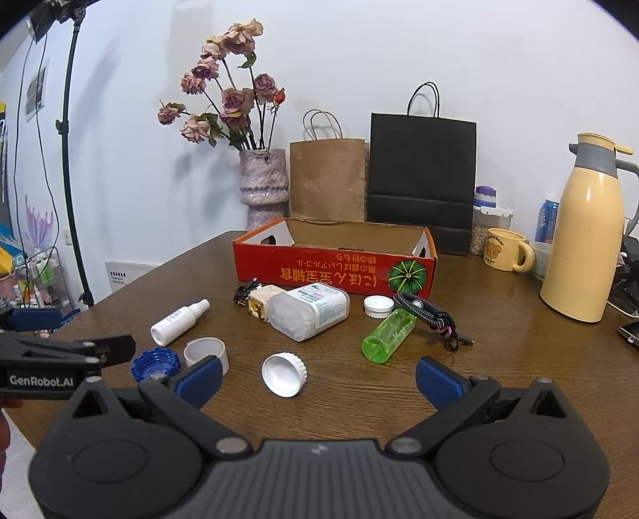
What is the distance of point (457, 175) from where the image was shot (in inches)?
23.65

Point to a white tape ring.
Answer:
(206,351)

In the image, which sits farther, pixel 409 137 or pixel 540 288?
pixel 409 137

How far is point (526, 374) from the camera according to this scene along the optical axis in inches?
10.58

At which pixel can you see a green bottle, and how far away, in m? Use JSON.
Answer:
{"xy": [387, 335], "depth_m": 0.305}

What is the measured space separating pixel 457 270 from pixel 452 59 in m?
0.588

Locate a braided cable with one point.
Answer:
(429,313)

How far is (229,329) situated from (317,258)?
6.82 inches

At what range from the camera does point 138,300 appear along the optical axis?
1.471ft

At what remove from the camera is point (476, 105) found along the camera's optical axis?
0.605 metres

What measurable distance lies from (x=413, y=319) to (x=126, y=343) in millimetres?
302

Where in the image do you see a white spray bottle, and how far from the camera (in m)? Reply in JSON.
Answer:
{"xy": [180, 322], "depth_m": 0.343}

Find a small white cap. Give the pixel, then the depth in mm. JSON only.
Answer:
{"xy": [378, 306], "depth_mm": 396}

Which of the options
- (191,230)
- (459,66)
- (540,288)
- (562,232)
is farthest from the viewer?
(191,230)

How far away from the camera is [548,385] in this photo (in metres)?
0.072

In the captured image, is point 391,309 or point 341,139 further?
point 341,139

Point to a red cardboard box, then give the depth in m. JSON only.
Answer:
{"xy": [336, 270], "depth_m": 0.457}

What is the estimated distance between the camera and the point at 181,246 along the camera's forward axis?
1.015m

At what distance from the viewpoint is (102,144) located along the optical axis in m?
0.921

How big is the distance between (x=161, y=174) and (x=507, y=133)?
1135 mm

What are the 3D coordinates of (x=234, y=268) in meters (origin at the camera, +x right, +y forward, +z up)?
(-0.174, 0.578, 0.041)

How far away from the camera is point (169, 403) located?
6.9 cm

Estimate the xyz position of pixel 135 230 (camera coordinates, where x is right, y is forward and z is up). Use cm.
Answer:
(-77.2, 104.5, 24.0)
